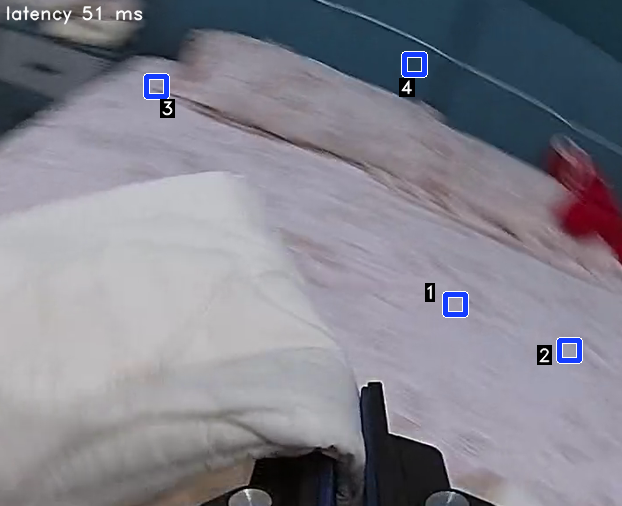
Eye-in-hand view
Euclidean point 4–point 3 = 30.5 inches.
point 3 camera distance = 49.1 inches.
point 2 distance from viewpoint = 36.8 inches.
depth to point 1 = 35.7 inches.
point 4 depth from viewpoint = 61.5 inches.
